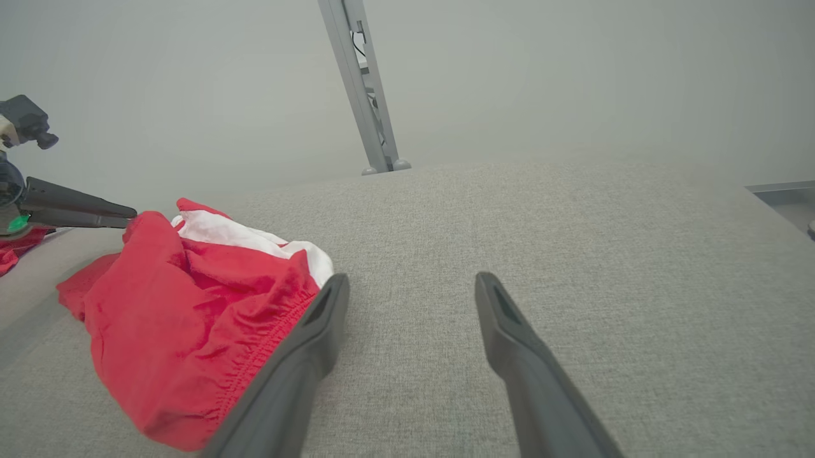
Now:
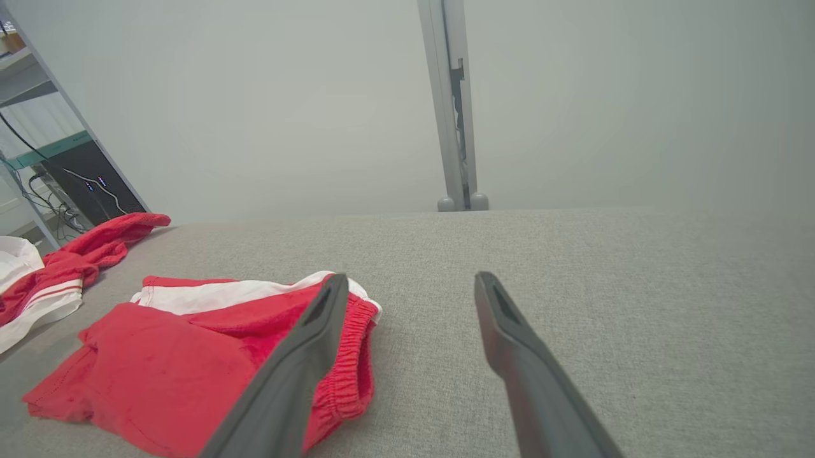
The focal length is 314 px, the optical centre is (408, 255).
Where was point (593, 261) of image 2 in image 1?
[481, 201]
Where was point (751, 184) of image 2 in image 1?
[640, 129]
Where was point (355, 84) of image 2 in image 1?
[255, 58]
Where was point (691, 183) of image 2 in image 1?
[589, 133]
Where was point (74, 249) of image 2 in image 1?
out of view
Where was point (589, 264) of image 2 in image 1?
[478, 204]
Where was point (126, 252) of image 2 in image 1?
[16, 261]
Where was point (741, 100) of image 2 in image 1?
[622, 49]
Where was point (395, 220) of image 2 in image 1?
[303, 189]
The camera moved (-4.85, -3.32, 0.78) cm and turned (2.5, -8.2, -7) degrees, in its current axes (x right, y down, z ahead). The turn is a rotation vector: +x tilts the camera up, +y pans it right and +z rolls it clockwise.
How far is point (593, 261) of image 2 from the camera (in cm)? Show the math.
Match in image 1: (481, 201)
Lens distortion: small
Corrected for the turn = (481, 201) rotated by (-2.5, 8.2, 7) degrees = (535, 225)
Parallax in x = 535 − 593 = -58 px
Pixels from centre = 535 − 408 = 127 px
Depth = (focal length × move right − pixels from centre × move ahead) / parallax = (314 × (-4.85) − 127 × 0.78) / (-58) = (-1522.9 − 99.06) / (-58) = -1621.96 / (-58) = 28.0 cm
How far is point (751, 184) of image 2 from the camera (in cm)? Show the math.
Match in image 1: (640, 129)
Lens distortion: too large to triangulate
Depth by eye ≈ 52.8 cm
